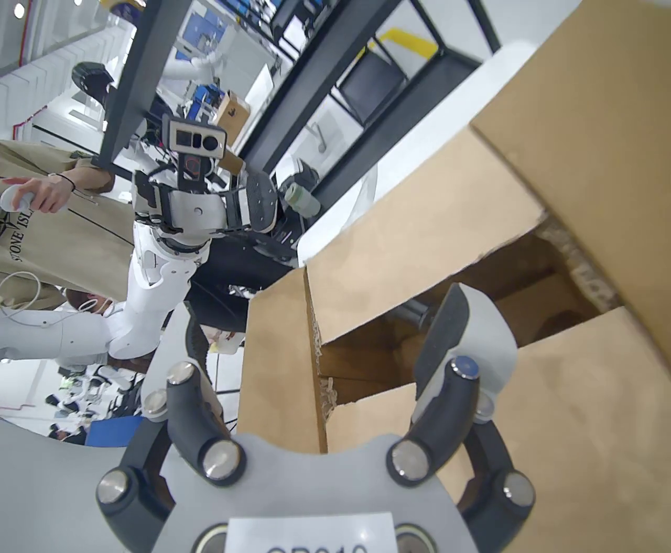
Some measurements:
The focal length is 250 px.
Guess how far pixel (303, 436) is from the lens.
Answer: around 245 millimeters
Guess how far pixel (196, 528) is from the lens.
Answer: around 45 millimeters
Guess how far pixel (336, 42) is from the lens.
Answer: around 517 millimeters
